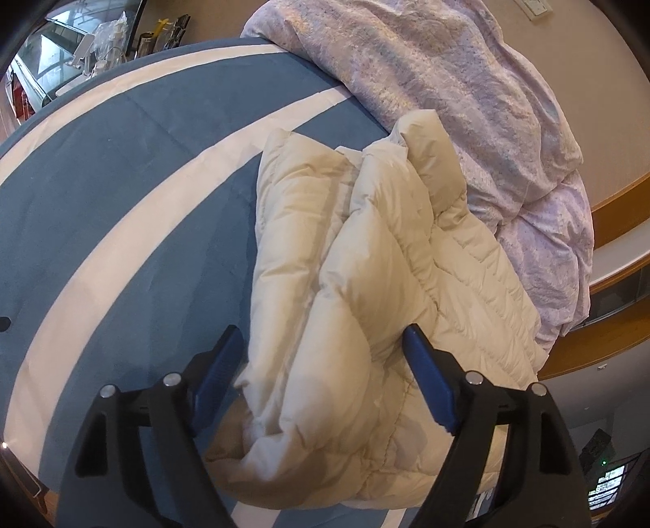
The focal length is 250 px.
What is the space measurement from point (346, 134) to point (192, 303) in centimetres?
24.8

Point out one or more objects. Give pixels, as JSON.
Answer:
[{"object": "glass-topped side table", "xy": [53, 53]}]

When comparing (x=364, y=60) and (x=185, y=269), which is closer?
(x=185, y=269)

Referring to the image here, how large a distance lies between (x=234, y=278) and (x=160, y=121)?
0.130 meters

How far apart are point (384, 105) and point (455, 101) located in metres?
0.122

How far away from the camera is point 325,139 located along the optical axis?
233 millimetres

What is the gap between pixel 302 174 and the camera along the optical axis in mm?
121

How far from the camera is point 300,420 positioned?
0.067m

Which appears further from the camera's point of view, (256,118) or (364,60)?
(364,60)

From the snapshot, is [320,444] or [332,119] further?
[332,119]

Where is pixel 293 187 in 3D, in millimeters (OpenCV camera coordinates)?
(-15, -37, 115)

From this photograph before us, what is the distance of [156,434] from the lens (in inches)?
1.65

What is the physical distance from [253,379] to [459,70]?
0.464m

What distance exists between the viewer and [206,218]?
0.132 meters

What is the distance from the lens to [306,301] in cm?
9.3

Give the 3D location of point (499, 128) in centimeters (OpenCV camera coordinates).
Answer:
(29.8, -23.1, 29.8)

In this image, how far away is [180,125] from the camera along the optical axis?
0.456ft

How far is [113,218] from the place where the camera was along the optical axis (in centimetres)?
9.7
